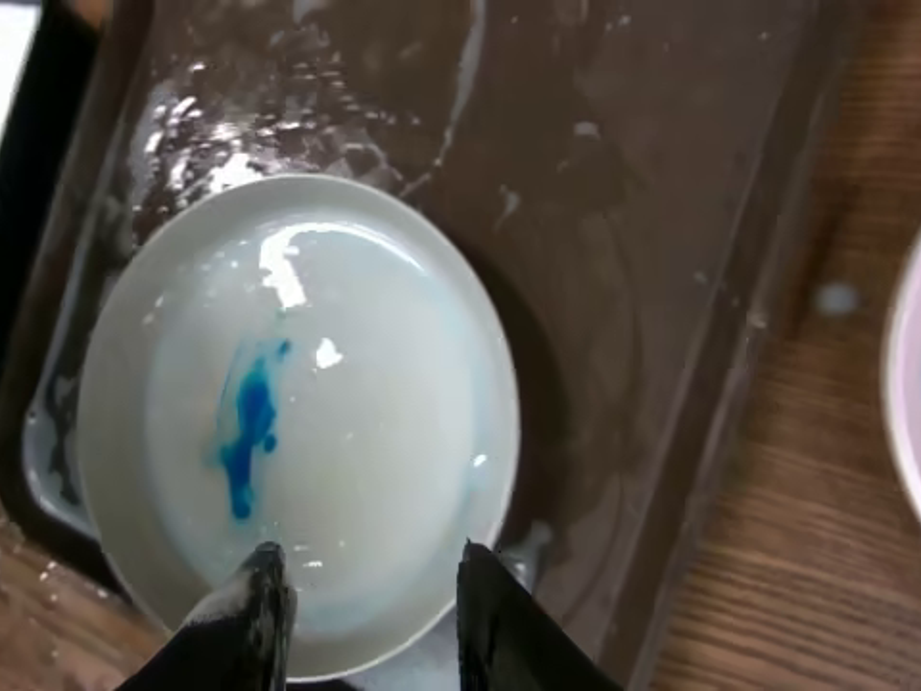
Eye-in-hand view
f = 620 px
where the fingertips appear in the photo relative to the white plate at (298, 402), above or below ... below
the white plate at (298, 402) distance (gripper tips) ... 15 centimeters
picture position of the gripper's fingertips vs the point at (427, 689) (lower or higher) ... higher
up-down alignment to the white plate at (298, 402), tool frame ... down 5 centimeters
